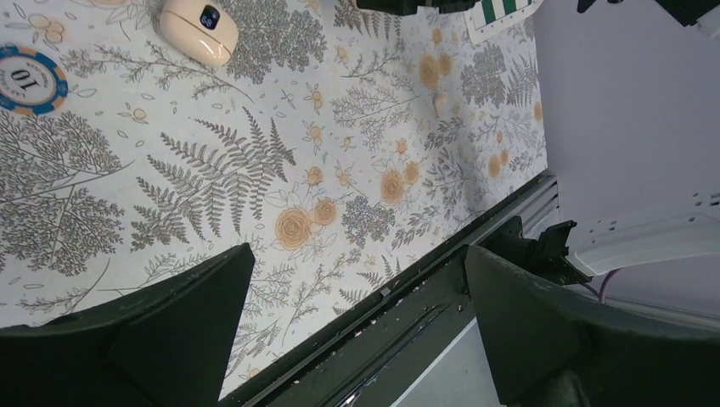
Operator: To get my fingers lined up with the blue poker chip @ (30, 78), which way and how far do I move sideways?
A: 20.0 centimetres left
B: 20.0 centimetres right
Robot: A
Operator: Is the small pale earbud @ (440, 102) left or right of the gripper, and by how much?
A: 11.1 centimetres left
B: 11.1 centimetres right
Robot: B
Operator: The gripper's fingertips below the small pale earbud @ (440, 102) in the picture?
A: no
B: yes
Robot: B
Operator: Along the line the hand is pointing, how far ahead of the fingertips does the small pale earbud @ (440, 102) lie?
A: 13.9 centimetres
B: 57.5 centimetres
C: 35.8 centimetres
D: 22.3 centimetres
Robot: C
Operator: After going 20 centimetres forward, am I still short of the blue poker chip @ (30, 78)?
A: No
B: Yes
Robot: A
